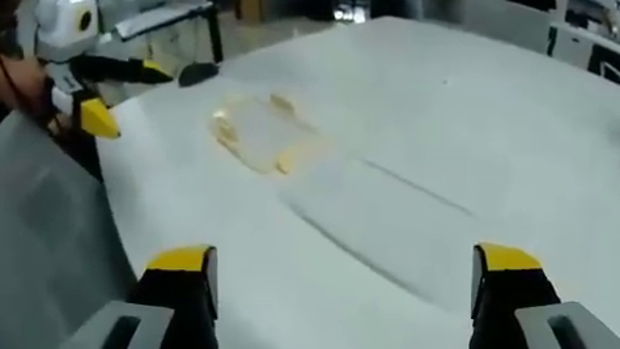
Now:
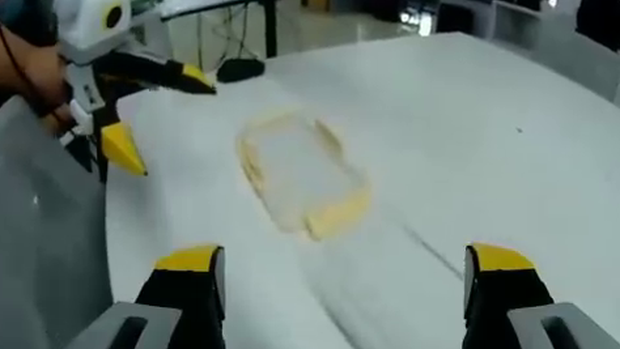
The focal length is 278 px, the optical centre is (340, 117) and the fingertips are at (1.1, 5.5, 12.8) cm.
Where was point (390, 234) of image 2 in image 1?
[349, 164]
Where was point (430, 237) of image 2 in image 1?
[386, 163]
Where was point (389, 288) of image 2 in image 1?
[356, 200]
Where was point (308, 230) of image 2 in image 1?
[279, 169]
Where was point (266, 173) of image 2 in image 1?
[237, 138]
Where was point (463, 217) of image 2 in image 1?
[415, 152]
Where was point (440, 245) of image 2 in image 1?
[395, 167]
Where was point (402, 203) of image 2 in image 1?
[354, 143]
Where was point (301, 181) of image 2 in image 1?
[267, 138]
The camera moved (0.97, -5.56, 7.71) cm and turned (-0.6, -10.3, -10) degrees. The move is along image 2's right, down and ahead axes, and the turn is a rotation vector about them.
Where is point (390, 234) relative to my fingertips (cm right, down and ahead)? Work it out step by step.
In image 1: (349, 164)
Lens distortion: too large to triangulate
Depth ~ 24.2 cm
Right of the camera ~ 4.7 cm
Down from the camera ~ 11.0 cm
Offset = (right, down, depth) - fingertips = (4.7, 11.0, 24.2) - (1.1, 5.5, 12.8) = (3.6, 5.5, 11.4) cm
Between the fingers? no
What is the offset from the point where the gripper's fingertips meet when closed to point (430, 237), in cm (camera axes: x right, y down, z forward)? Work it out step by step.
In image 1: (386, 163)
Lens distortion: too large to triangulate
Depth ~ 23.9 cm
Right of the camera ~ 8.6 cm
Down from the camera ~ 11.5 cm
Offset = (right, down, depth) - fingertips = (8.6, 11.5, 23.9) - (1.1, 5.5, 12.8) = (7.5, 6.0, 11.1) cm
Between the fingers? no
